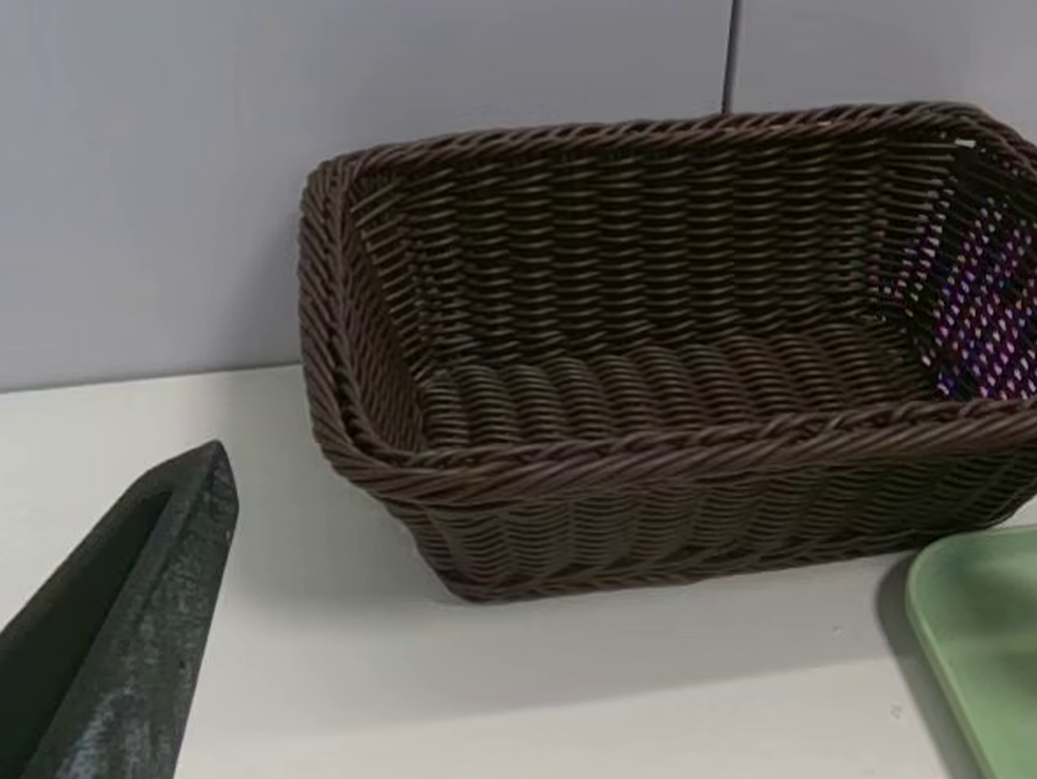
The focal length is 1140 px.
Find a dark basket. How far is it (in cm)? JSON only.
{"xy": [726, 340], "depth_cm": 52.4}
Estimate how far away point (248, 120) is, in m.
0.449
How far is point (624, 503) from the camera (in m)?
0.368
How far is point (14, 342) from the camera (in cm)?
50.2
